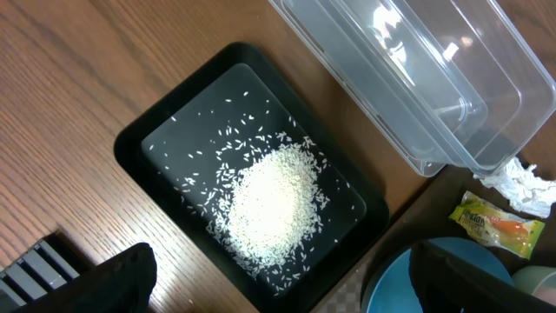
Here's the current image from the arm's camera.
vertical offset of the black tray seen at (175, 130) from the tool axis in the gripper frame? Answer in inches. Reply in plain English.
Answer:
The up/down offset of the black tray seen at (175, 130) from the tool axis, in the gripper frame, is 1.7 inches down.
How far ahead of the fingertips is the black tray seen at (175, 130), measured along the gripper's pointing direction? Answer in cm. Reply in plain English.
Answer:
Only counting the approach direction, the black tray seen at (175, 130) is forward of the fingertip plane by 23.5 centimeters.
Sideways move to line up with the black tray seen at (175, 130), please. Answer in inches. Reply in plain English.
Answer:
Relative to the jaws, the side-to-side position of the black tray seen at (175, 130) is 4.8 inches left.
